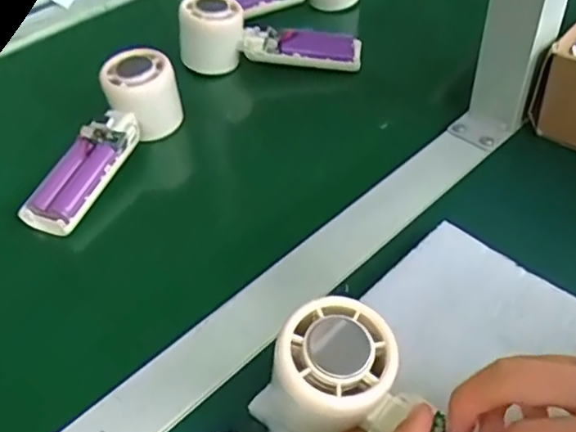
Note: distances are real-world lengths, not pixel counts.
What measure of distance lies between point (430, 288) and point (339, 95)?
10.57 inches

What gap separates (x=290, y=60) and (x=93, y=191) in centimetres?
21.6

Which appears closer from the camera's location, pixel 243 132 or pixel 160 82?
pixel 160 82

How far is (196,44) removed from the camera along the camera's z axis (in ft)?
1.81

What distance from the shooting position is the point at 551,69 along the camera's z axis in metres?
0.44

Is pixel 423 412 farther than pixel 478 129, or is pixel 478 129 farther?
pixel 478 129

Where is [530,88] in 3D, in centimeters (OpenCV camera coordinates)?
(18.3, -9.6, 46.6)

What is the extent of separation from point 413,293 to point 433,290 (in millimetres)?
12

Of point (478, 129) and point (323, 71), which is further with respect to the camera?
point (323, 71)

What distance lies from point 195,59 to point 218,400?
33.6 centimetres

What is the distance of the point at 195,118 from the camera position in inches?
23.53

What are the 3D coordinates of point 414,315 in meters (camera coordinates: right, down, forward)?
(0.073, 0.058, 0.358)

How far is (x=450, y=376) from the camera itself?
335 mm

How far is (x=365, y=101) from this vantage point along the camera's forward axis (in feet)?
1.90

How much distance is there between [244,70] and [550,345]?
1.198 feet

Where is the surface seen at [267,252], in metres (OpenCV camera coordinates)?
(-0.023, 0.041, 0.696)

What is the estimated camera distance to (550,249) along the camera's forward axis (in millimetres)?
433

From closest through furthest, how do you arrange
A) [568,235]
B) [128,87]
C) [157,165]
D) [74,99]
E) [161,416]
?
[161,416] → [568,235] → [128,87] → [157,165] → [74,99]

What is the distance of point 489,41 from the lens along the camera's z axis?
529 mm

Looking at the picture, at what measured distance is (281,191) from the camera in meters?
0.67

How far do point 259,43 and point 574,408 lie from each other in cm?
40.8

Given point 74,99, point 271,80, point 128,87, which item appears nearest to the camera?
point 128,87

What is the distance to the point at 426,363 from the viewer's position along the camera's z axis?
13.55 inches
